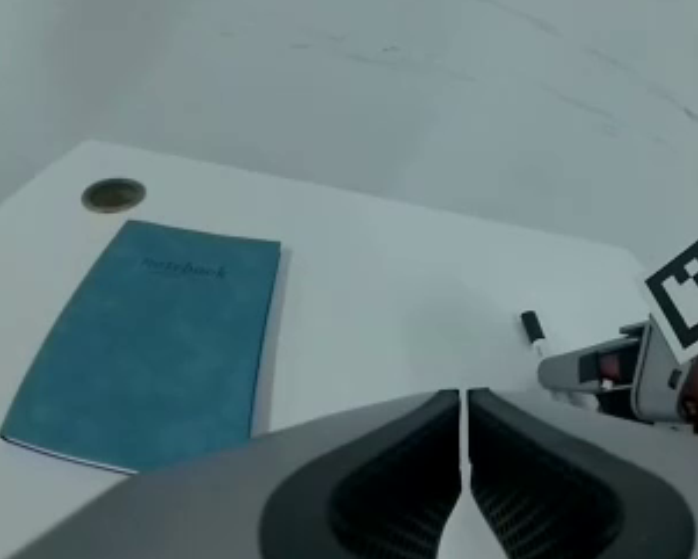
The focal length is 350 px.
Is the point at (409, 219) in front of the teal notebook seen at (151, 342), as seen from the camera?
No.
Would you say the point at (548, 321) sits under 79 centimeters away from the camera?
Yes.
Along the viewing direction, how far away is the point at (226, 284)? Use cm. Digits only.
29.1
